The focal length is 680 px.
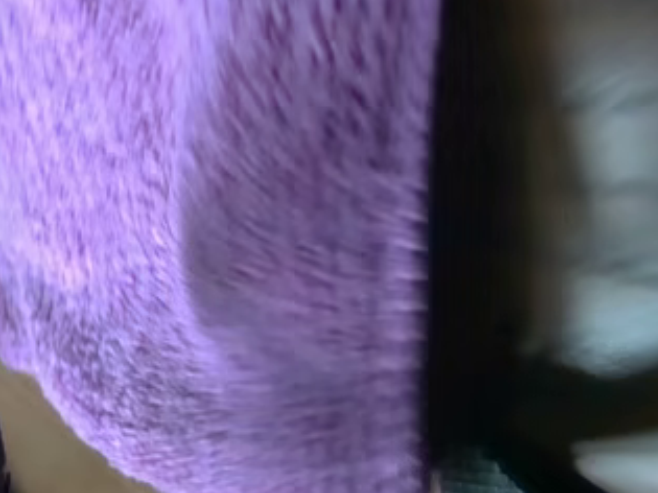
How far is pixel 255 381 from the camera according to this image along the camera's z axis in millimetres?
113

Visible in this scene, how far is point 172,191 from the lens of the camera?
11.1cm

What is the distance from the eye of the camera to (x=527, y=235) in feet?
0.259

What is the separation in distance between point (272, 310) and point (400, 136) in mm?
35

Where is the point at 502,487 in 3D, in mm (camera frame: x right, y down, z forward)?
(20, 29, 86)

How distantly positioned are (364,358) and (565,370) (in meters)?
0.026

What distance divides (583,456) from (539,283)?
0.023 m

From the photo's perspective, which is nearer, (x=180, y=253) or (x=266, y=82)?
(x=266, y=82)

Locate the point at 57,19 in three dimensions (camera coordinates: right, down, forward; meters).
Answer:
(-0.050, -0.042, 0.117)

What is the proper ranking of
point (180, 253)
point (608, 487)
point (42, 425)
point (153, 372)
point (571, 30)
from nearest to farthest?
point (571, 30) < point (608, 487) < point (180, 253) < point (153, 372) < point (42, 425)

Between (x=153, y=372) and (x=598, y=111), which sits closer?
(x=598, y=111)

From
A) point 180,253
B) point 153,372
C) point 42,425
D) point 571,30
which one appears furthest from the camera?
point 42,425

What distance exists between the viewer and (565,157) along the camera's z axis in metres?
0.072

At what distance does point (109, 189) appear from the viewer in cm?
13.0

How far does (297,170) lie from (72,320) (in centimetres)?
9.6

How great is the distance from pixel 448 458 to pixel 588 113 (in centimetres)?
5.7

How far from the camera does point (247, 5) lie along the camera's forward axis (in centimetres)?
8.3

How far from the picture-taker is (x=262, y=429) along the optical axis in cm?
11.7

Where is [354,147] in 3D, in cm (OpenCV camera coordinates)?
(0.3, -1.2, 8.4)

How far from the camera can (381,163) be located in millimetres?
84

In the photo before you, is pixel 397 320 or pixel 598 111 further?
pixel 397 320

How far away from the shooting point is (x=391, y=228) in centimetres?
8.6
